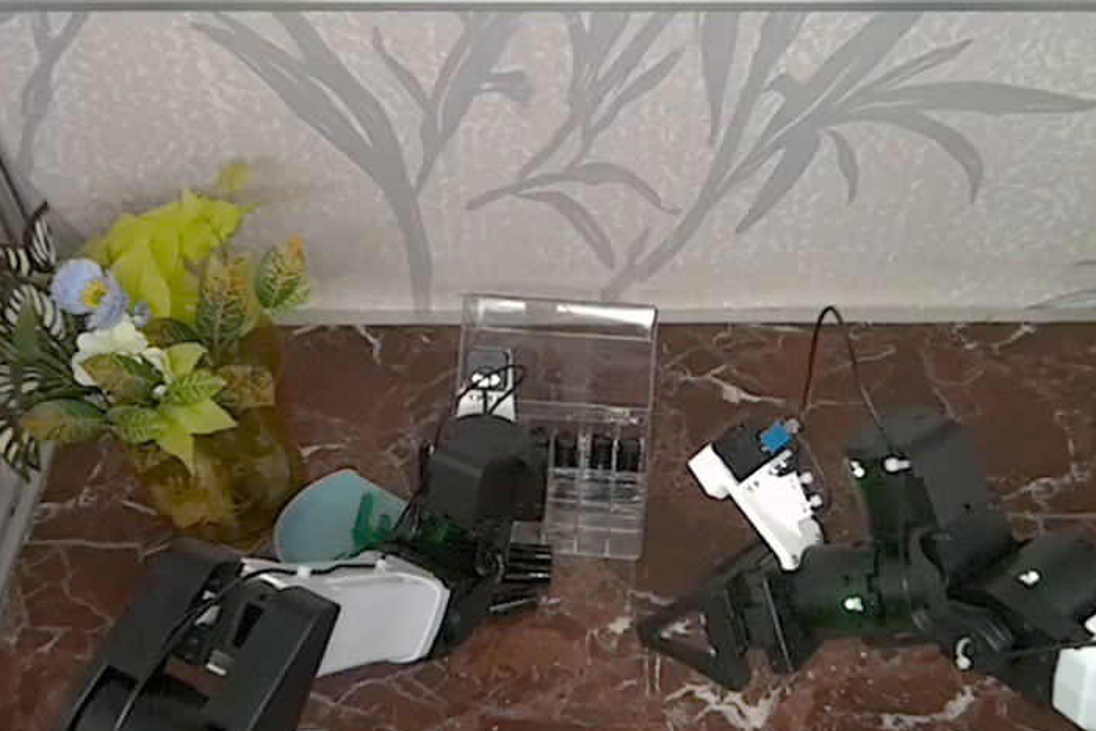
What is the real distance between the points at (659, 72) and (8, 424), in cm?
62.8
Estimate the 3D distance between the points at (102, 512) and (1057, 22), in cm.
97.5
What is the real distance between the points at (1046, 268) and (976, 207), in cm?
12.4
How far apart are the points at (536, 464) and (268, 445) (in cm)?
31.7
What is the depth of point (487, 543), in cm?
81.2
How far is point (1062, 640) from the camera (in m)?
0.545
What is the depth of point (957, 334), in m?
1.224
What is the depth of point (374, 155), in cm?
111.7
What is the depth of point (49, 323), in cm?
90.4
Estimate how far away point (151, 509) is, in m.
1.065
